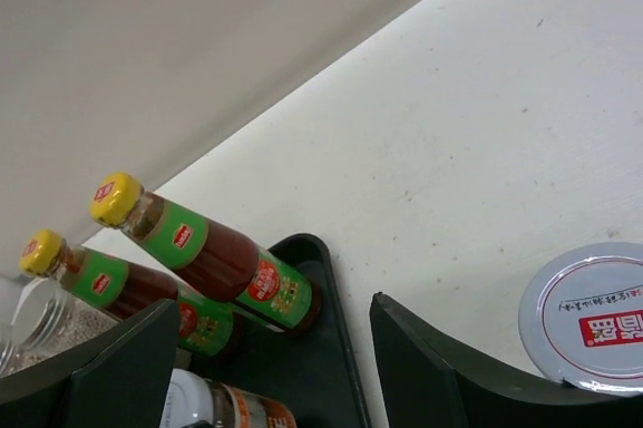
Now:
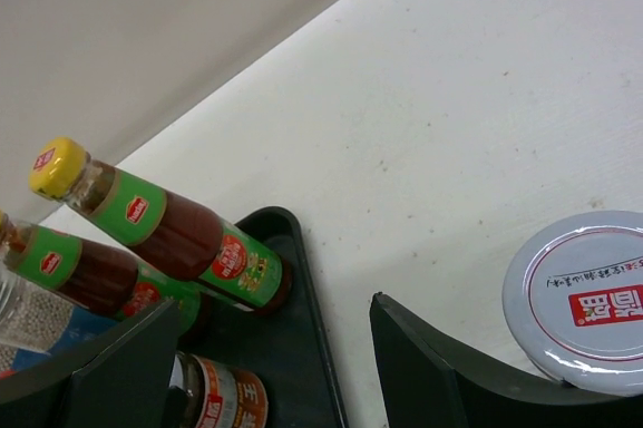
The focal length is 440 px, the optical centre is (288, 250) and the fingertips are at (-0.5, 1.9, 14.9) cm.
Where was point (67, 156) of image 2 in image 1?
[125, 189]
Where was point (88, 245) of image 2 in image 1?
[134, 268]
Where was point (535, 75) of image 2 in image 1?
[553, 111]
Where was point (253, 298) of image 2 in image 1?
[284, 319]
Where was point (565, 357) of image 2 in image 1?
[576, 375]
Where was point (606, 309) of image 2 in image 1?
[613, 332]
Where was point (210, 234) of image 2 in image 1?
[246, 259]
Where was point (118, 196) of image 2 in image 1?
[166, 224]
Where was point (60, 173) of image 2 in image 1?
[118, 204]
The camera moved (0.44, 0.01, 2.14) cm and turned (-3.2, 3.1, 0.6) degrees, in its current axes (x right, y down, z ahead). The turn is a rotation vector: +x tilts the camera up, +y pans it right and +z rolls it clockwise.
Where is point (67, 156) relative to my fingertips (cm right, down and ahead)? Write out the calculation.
Same point in image 1: (125, 189)
Lens distortion: small
Corrected for the turn = (125, 189) rotated by (3.2, -3.1, -0.6) degrees = (95, 164)
Disparity in x = 95 - 67 = 28 px
Pixels from centre = 95 - 288 = -193 px
Depth = (focal length × move right - pixels from centre × move ahead) / disparity = (440 × 0.44 - (-193) × 2.14) / 28 = (193.6 - (-413.02)) / 28 = 606.62 / 28 = 21.7 cm
Right of the camera = (x - centre x) × depth / focal length = (67 - 288) × 21.7 / 440 = -10.9 cm
Down from the camera = (y - centre y) × depth / focal length = (156 - 250) × 21.7 / 440 = -4.6 cm
Offset = (right, down, depth) - fingertips = (-10.9, -4.6, 21.7) - (-0.5, 1.9, 14.9) = (-10.4, -6.5, 6.8) cm
If I closed now, would that point be between the fingertips? no
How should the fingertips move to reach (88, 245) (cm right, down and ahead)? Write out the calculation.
Same point in image 1: (134, 268)
Lens distortion: small
Corrected for the turn = (134, 268) rotated by (3.2, -3.1, -0.6) degrees = (107, 245)
Disparity in x = 107 - 88 = 19 px
Pixels from centre = 107 - 288 = -181 px
Depth = (focal length × move right - pixels from centre × move ahead) / disparity = (440 × 0.44 - (-181) × 2.14) / 19 = (193.6 - (-387.34)) / 19 = 580.94 / 19 = 30.6 cm
Right of the camera = (x - centre x) × depth / focal length = (88 - 288) × 30.6 / 440 = -13.9 cm
Down from the camera = (y - centre y) × depth / focal length = (245 - 250) × 30.6 / 440 = -0.3 cm
Offset = (right, down, depth) - fingertips = (-13.9, -0.3, 30.6) - (-0.5, 1.9, 14.9) = (-13.4, -2.2, 15.7) cm
If I closed now, would that point be between the fingertips? no
